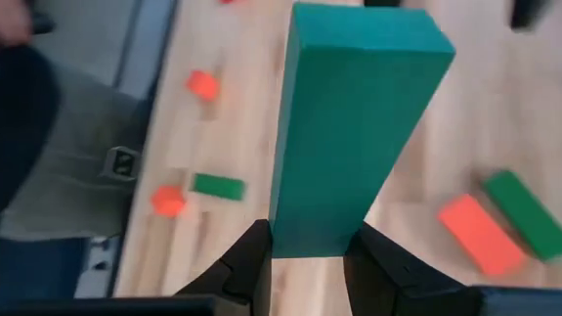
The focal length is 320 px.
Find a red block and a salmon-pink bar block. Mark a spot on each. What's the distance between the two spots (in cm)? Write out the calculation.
Red block: pixel (167, 202), depth ≈ 42.5 cm
Salmon-pink bar block: pixel (497, 255), depth ≈ 23.7 cm
Offset in the image plane ≈ 31.3 cm
Depth offset = 42.5 − 23.7 = 18.8 cm
Straight-line distance = √(offset in the image plane² + depth offset²) = √(31.3² + 18.8²) = 36.5 cm
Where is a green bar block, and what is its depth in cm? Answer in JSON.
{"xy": [224, 187], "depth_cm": 40.1}
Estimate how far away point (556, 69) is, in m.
0.27
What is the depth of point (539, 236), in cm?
24.0
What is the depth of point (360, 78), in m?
0.05
